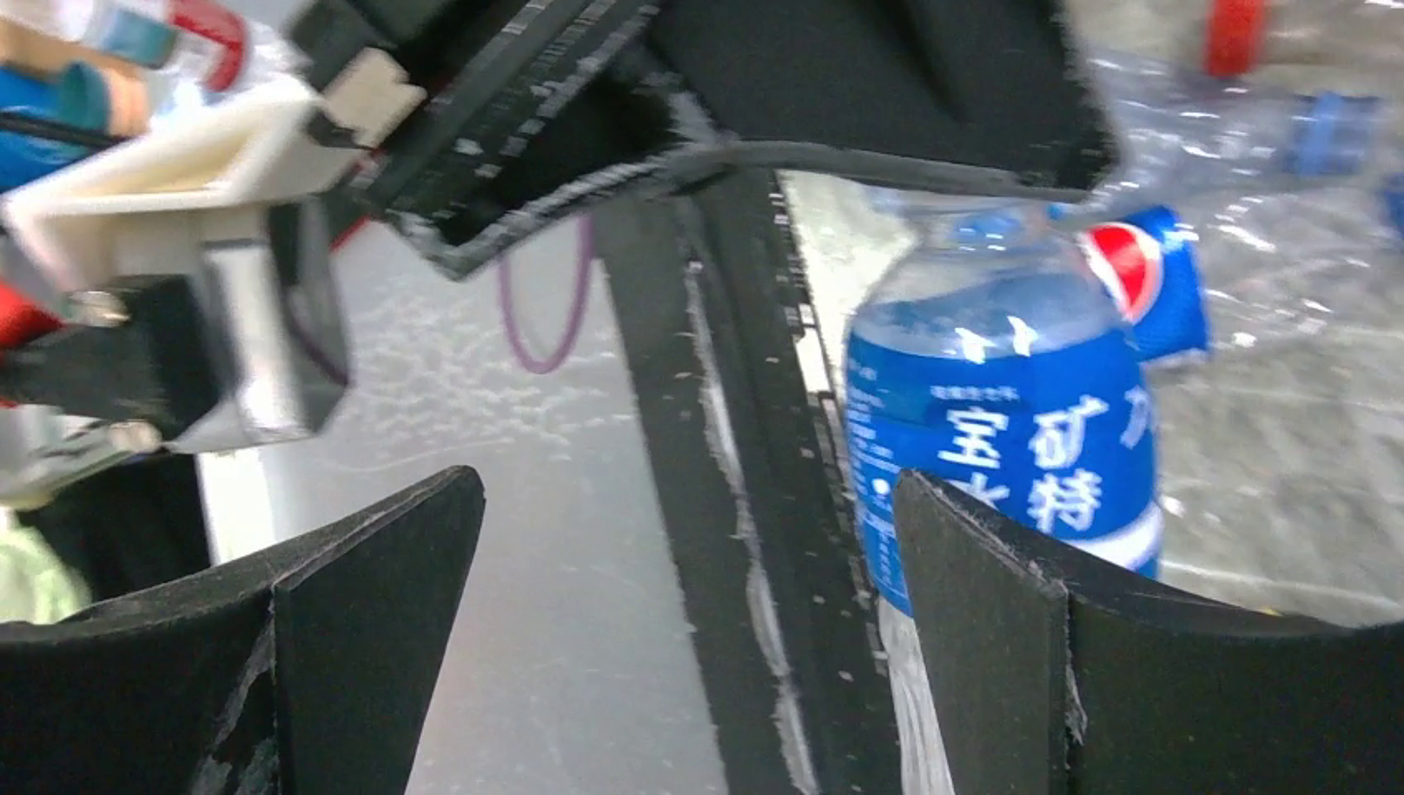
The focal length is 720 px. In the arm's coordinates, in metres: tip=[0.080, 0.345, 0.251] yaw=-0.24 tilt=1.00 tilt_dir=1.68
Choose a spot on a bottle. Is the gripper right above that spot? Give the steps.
Bottle: pixel (997, 390)
Where the gripper would land: (925, 448)
Gap right in the picture ≈ 0.059 m
Gap up in the picture ≈ 0.019 m
Picture right, in the arm's axes = (cos(yaw), sin(yaw)) = (cos(-0.24), sin(-0.24)) = (0.971, -0.238)
Picture up, in the arm's axes = (-sin(yaw), cos(yaw)) = (0.238, 0.971)
Move = gap right × picture right + gap up × picture up = 0.059 × (0.971, -0.238) + 0.019 × (0.238, 0.971) = (0.062, 0.004) m
New position = tip + move = (0.080, 0.345) + (0.062, 0.004) = (0.142, 0.349) m
Distance to move = √(0.062² + 0.004²) = 0.062 m
Lined up (within 0.02 m)? 0.062 ≥ 0.02, so no
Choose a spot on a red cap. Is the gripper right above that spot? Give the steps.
Red cap: pixel (1235, 53)
Where the gripper would land: (925, 448)
Gap right in the picture ≈ 0.127 m
Gap up in the picture ≈ 0.157 m
Picture right, in the arm's axes = (cos(yaw), sin(yaw)) = (cos(-0.24), sin(-0.24)) = (0.971, -0.238)
Picture up, in the arm's axes = (-sin(yaw), cos(yaw)) = (0.238, 0.971)
Move = gap right × picture right + gap up × picture up = 0.127 × (0.971, -0.238) + 0.157 × (0.238, 0.971) = (0.161, 0.122) m
New position = tip + move = (0.080, 0.345) + (0.161, 0.122) = (0.241, 0.467) m
Distance to move = √(0.161² + 0.122²) = 0.202 m
Lined up (within 0.02 m)? 0.202 ≥ 0.02, so no
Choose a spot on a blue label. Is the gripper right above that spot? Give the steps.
Blue label: pixel (1138, 249)
Where the gripper would land: (925, 448)
Gap right in the picture ≈ 0.092 m
Gap up in the picture ≈ 0.079 m
Picture right, in the arm's axes = (cos(yaw), sin(yaw)) = (cos(-0.24), sin(-0.24)) = (0.971, -0.238)
Picture up, in the arm's axes = (-sin(yaw), cos(yaw)) = (0.238, 0.971)
Move = gap right × picture right + gap up × picture up = 0.092 × (0.971, -0.238) + 0.079 × (0.238, 0.971) = (0.108, 0.055) m
New position = tip + move = (0.080, 0.345) + (0.108, 0.055) = (0.188, 0.400) m
Distance to move = √(0.108² + 0.055²) = 0.121 m
Lined up (within 0.02 m)? 0.121 ≥ 0.02, so no
